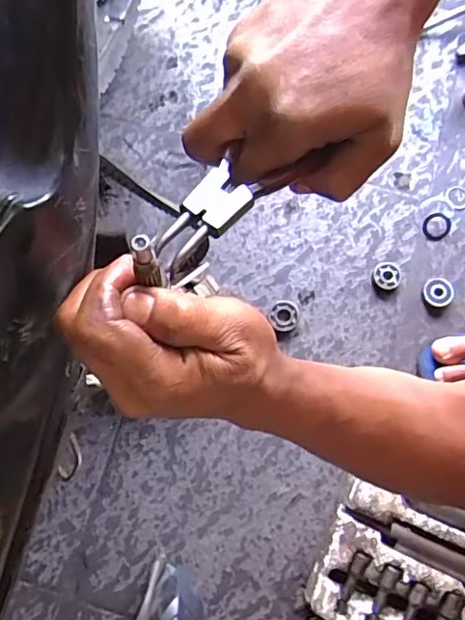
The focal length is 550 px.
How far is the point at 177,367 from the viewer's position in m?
0.24

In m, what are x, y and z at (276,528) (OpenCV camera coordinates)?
(0.051, 0.256, 0.631)

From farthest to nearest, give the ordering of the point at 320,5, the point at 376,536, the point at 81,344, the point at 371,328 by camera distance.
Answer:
the point at 371,328 → the point at 376,536 → the point at 320,5 → the point at 81,344

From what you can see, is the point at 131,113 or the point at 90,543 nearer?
the point at 90,543

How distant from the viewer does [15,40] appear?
22.1 centimetres

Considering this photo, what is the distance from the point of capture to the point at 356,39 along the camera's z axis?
10.05 inches

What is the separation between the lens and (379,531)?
1.931 feet

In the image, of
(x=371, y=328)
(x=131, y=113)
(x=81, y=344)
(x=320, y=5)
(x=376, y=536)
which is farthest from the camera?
(x=131, y=113)

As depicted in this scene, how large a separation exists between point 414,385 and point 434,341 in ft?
1.02

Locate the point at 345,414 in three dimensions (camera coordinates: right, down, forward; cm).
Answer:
(6.8, 6.2, 32.6)

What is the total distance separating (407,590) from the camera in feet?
1.89

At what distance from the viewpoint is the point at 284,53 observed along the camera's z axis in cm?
25.6

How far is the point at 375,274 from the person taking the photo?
2.306 feet

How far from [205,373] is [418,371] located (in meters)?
0.49

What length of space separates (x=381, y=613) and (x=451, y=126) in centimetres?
61.5

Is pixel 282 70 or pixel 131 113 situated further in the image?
pixel 131 113

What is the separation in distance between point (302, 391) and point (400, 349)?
40.8 centimetres

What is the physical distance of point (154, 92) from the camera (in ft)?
2.53

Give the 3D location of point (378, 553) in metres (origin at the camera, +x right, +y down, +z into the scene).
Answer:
(0.156, 0.261, 0.579)

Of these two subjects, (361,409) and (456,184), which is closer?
(361,409)

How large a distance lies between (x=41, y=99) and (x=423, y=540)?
565 mm

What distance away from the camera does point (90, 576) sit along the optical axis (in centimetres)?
61.5

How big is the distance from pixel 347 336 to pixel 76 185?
0.49m
